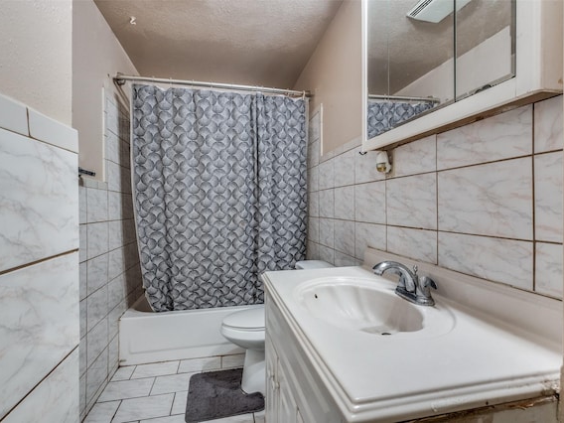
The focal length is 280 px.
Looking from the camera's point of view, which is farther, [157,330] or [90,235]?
[157,330]

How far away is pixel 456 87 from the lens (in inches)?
31.3

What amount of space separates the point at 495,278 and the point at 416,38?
0.83 m

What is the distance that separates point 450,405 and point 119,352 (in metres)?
2.02

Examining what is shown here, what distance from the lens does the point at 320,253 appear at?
1.92m

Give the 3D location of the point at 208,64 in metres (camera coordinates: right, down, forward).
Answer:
(-0.60, -1.19, 2.25)

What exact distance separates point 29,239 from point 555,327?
37.3 inches

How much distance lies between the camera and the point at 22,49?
1.30ft

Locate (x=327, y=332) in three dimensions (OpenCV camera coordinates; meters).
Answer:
(0.10, 0.26, 0.60)

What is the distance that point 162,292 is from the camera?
192cm

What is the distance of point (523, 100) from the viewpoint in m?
0.62

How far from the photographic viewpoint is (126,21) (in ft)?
5.64

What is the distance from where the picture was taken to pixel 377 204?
3.99 ft

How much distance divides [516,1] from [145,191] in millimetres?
1924

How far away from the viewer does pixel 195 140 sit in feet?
6.35

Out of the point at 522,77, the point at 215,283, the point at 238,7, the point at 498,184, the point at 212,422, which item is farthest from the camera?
the point at 215,283

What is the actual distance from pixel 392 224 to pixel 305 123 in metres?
1.28

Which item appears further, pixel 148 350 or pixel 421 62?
pixel 148 350

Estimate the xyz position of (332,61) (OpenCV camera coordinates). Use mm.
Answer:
(313, -943, 1747)

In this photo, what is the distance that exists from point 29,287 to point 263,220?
168cm

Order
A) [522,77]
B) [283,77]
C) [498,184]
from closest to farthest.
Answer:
[522,77] → [498,184] → [283,77]

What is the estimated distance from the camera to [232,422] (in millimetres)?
1342

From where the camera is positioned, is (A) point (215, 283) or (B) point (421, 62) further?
(A) point (215, 283)
